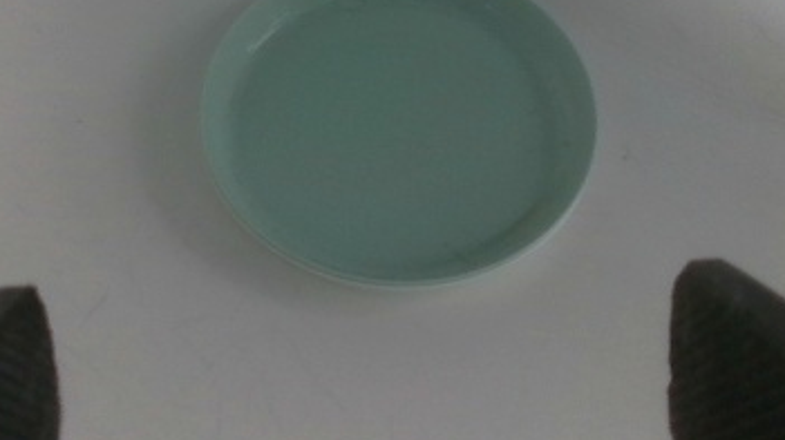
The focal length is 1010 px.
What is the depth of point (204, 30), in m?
0.541
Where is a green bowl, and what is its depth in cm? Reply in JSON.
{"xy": [396, 101], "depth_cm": 49.0}
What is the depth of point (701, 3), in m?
0.549
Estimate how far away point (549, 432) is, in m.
0.405
